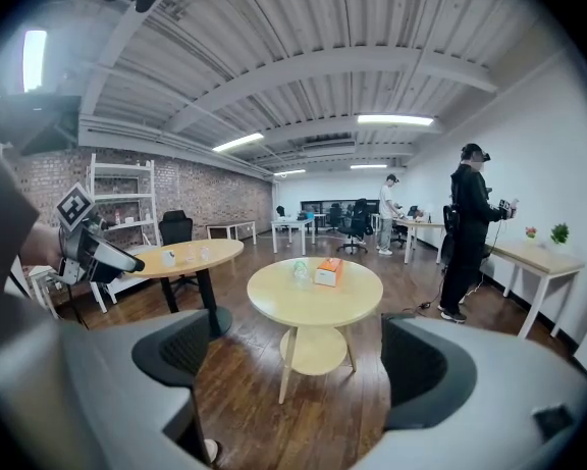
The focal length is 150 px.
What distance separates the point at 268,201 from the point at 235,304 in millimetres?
5813

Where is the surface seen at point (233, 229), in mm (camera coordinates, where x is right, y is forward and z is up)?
(-1945, 4817, 172)

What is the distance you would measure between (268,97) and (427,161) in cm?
395.1

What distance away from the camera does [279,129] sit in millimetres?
3138

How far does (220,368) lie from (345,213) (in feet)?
19.569

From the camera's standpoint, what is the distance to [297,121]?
2955 mm

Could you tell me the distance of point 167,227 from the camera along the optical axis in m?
1.874

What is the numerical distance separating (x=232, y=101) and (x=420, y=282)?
3679 mm

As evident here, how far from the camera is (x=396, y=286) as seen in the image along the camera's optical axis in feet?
5.666

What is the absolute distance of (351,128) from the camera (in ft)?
8.908

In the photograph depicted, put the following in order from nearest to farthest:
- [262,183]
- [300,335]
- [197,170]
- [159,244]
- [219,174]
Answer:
[300,335] → [159,244] → [197,170] → [219,174] → [262,183]

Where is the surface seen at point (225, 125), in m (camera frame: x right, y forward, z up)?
(-1.474, 2.798, 2.391)

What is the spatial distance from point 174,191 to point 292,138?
289.4 centimetres

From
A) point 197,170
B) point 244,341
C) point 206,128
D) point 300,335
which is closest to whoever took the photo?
point 300,335

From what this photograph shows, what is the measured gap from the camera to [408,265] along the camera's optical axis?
235.6 centimetres

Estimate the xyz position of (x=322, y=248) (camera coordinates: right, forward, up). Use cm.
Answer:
(73.2, 380.6, -33.3)

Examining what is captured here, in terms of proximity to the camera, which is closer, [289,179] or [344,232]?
[344,232]

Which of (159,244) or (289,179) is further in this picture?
(289,179)

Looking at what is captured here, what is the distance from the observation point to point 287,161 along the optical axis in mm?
5176

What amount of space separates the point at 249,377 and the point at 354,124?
3989mm

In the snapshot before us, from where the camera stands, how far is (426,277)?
1.831m

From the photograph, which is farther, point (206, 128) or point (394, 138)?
point (394, 138)

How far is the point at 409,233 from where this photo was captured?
2398 millimetres
